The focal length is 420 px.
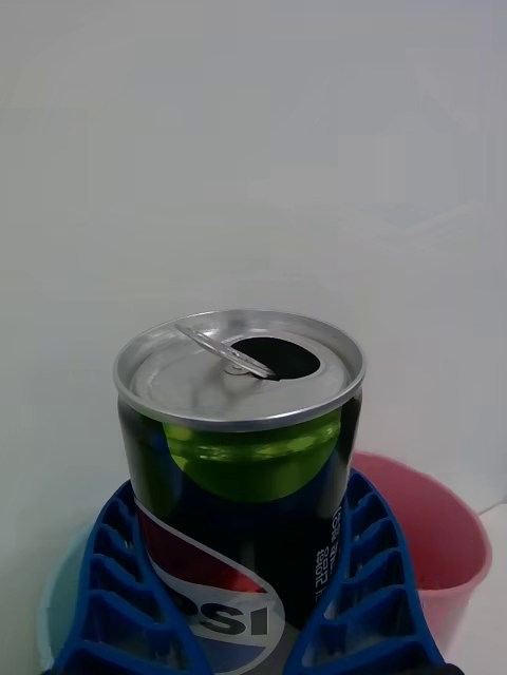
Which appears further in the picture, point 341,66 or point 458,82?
point 458,82

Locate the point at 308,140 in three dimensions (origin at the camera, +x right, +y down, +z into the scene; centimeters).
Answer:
(3.8, -13.2, 27.3)

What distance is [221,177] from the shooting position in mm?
251

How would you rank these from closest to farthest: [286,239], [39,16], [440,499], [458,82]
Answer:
1. [39,16]
2. [286,239]
3. [458,82]
4. [440,499]

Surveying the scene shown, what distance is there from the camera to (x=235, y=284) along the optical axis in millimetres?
282

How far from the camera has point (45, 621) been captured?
21.1 centimetres

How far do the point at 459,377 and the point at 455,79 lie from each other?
0.315 metres

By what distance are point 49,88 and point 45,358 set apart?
0.137 m

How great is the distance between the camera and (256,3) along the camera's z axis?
0.226 meters

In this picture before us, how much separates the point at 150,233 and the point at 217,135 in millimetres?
69

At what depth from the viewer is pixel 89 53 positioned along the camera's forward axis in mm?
195

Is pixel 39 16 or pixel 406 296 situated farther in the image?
pixel 406 296

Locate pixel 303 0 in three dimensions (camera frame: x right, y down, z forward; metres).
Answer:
(0.030, -0.197, 0.239)

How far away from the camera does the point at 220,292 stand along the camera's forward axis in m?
0.278

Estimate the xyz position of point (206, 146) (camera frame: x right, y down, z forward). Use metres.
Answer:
(-0.026, -0.112, 0.240)

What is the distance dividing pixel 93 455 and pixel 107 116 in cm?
20.1

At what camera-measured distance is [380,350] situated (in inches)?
15.47

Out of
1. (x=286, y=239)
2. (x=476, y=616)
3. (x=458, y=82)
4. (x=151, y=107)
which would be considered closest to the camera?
(x=151, y=107)

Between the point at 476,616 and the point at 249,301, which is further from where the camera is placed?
the point at 476,616

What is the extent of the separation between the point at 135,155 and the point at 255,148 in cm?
7.5

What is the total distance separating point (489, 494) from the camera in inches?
27.14

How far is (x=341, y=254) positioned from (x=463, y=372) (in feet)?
0.888

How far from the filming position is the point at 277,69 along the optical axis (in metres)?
0.245
